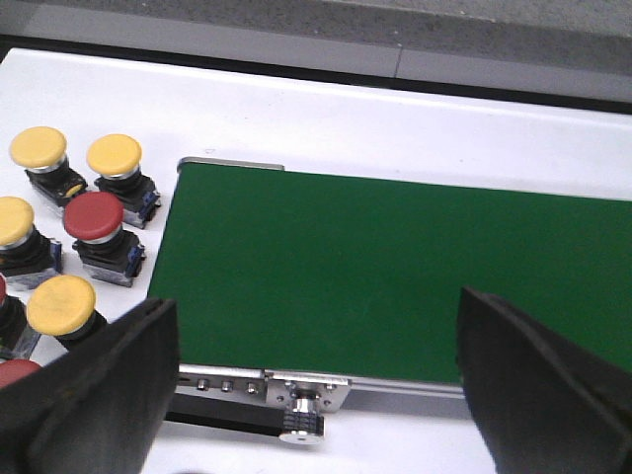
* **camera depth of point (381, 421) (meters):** 0.34
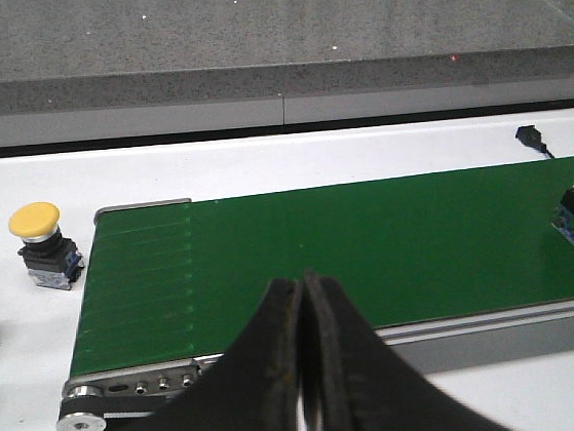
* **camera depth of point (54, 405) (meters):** 0.38
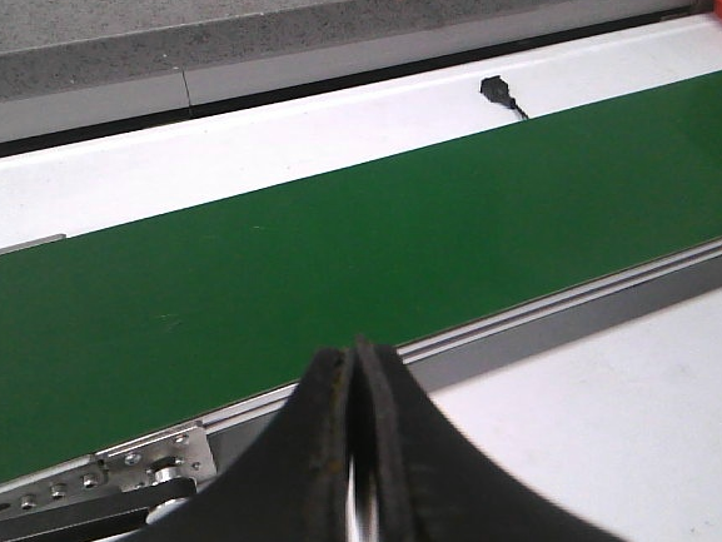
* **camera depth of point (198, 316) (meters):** 0.36
